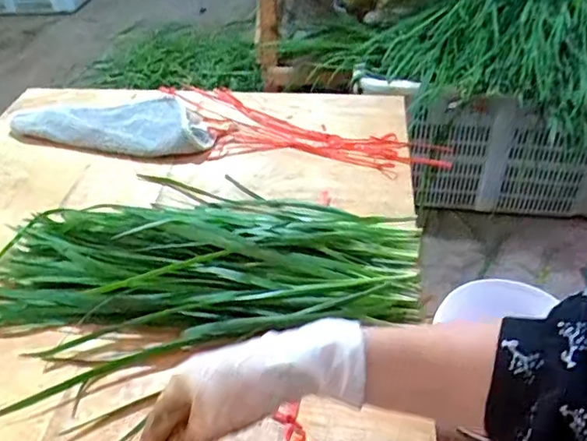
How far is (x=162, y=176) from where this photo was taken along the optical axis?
73.5cm

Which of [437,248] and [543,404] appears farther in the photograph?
[437,248]

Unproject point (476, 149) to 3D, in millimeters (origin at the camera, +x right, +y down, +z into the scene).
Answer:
(474, -184, 1494)

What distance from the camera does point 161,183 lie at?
2.368ft

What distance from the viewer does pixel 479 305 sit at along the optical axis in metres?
1.100

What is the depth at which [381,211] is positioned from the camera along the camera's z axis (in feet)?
2.235

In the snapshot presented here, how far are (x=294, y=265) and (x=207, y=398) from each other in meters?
0.198

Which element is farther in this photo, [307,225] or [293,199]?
[293,199]

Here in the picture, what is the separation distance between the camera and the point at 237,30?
254.2cm

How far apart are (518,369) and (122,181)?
0.549 m

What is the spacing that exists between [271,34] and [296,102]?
0.882 metres

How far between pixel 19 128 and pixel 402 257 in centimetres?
57.7

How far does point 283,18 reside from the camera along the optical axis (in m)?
2.450

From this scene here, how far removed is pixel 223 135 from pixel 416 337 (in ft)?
1.612

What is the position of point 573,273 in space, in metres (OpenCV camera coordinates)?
(0.678, 0.129, 1.400)

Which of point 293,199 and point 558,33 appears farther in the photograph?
point 558,33

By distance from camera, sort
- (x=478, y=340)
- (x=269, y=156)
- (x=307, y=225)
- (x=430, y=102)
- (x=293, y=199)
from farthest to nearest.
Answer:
(x=430, y=102) > (x=269, y=156) > (x=293, y=199) > (x=307, y=225) > (x=478, y=340)

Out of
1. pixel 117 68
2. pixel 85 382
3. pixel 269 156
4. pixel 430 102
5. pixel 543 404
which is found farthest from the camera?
pixel 117 68

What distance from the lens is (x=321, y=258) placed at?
54.5 centimetres

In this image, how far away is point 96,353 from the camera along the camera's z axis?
20.56 inches

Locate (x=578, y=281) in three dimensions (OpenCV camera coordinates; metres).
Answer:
(0.698, 0.150, 1.416)

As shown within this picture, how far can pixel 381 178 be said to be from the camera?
0.734 metres

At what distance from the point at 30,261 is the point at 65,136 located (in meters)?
0.257
